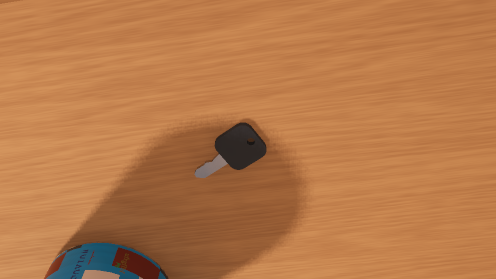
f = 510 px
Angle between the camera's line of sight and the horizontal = 61°
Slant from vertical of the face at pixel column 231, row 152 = 90°
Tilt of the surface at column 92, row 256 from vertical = 0°
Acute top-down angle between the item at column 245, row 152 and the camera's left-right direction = 36°
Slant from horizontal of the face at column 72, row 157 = 0°
